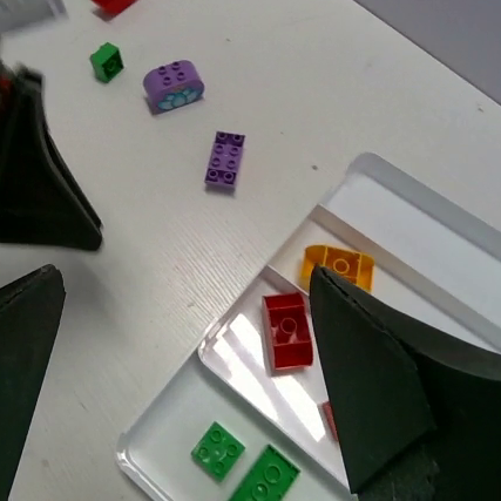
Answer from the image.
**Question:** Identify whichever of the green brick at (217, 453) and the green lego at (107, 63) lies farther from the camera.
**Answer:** The green lego.

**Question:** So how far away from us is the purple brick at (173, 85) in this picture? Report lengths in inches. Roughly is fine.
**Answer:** 20 in.

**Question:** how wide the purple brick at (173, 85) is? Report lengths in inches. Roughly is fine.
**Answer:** 2 in.

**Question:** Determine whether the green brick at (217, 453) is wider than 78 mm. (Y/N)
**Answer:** N.

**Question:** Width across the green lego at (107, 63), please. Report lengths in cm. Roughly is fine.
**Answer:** 4 cm.

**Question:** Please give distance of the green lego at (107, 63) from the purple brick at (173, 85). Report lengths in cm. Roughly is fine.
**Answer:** 10 cm.

